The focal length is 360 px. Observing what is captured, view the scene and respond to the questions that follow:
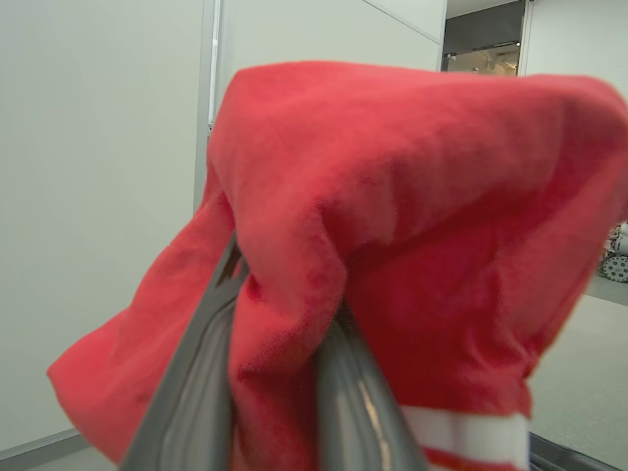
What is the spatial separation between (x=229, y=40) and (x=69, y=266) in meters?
0.639

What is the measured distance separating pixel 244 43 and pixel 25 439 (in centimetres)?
102.0

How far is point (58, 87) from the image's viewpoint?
1.894 feet

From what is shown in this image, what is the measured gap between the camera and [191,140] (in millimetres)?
795

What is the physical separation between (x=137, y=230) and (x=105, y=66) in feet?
1.139

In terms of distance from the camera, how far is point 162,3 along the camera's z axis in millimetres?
684

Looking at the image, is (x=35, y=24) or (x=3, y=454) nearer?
(x=35, y=24)

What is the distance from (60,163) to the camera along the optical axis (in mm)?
605

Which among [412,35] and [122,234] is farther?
[412,35]

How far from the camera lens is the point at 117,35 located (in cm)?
63.4

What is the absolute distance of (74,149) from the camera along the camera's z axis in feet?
2.030

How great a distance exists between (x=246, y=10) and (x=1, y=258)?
2.559 feet

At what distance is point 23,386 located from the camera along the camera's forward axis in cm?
62.6

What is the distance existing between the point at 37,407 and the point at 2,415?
62mm

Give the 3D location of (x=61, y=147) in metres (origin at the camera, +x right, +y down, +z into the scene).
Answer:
(-0.479, -0.167, 0.601)

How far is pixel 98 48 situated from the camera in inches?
24.14

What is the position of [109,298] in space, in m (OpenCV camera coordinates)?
(-0.444, 0.140, 0.722)

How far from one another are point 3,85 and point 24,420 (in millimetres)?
652

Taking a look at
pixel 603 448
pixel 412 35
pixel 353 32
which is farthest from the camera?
pixel 412 35

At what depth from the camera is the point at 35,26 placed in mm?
531

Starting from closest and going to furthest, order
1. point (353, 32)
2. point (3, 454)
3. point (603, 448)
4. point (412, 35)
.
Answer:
point (603, 448)
point (3, 454)
point (353, 32)
point (412, 35)

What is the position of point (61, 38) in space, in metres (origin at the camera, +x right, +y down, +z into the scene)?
(-0.462, -0.365, 0.565)
